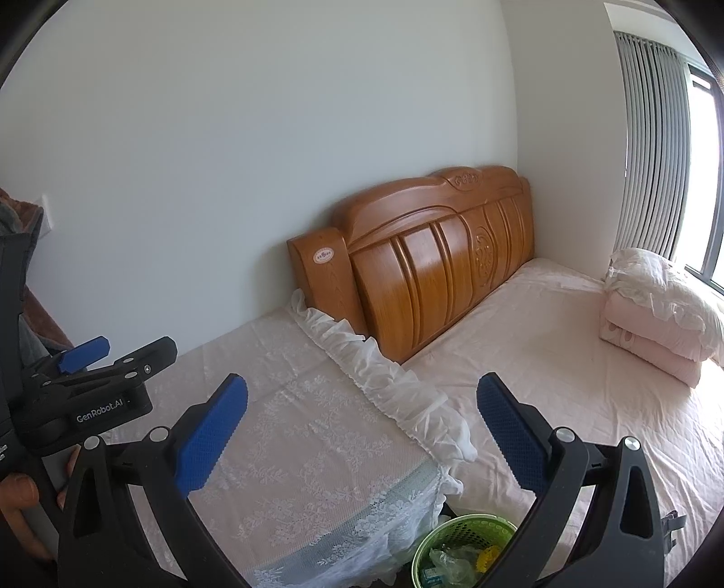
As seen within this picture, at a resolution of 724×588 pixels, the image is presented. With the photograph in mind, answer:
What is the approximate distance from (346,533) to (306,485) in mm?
97

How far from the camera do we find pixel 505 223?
1199 mm

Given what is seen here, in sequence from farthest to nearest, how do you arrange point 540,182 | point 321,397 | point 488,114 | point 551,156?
1. point 540,182
2. point 551,156
3. point 488,114
4. point 321,397

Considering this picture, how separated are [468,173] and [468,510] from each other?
118.0 cm

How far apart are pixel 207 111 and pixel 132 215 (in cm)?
30.3

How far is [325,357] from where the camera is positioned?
0.590 metres

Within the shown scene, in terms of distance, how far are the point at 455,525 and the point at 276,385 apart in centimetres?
55.1

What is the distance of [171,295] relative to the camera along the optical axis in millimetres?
591

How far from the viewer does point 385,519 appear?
30.7 cm

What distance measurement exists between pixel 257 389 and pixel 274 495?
0.238 meters

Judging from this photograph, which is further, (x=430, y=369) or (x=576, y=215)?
(x=576, y=215)

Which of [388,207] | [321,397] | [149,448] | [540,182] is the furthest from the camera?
[540,182]

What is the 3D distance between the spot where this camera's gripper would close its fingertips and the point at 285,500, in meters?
0.347

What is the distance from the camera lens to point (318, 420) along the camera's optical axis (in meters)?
0.451

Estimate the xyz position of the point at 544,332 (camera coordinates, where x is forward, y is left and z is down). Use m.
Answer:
(0.978, -0.762, 0.144)

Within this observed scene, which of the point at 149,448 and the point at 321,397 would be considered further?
the point at 321,397

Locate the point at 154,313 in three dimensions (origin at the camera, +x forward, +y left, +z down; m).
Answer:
(0.573, 0.533, 0.041)

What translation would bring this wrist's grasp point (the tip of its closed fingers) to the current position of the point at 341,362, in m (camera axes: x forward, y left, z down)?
(0.439, 0.043, 0.097)

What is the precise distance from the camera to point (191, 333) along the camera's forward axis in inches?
25.68

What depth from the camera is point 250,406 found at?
0.484 meters

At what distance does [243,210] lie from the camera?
0.640 m

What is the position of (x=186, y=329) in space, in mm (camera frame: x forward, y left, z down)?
(640, 470, 84)

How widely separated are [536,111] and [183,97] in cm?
174.7

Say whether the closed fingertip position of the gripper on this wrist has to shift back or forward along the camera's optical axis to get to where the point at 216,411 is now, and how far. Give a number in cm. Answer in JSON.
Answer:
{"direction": "back", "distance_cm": 4.3}

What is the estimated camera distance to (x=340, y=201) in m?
0.801

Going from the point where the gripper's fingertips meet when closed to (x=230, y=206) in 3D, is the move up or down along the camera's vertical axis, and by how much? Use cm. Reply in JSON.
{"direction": "up", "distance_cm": 26.5}

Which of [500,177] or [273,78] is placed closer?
[273,78]
